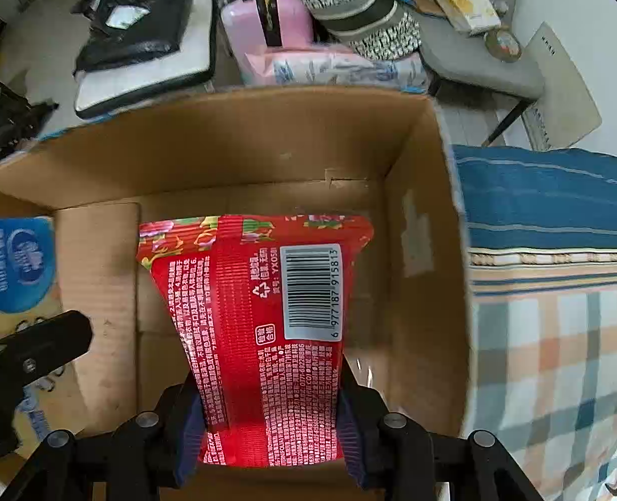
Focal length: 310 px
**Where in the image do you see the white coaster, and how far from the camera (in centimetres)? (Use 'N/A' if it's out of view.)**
N/A

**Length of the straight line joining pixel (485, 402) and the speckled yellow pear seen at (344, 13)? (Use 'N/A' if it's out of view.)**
N/A

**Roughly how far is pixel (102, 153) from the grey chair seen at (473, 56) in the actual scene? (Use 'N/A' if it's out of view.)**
86.1 cm

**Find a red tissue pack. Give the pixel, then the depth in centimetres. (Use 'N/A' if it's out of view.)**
(262, 332), 8.8 cm

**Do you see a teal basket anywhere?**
No

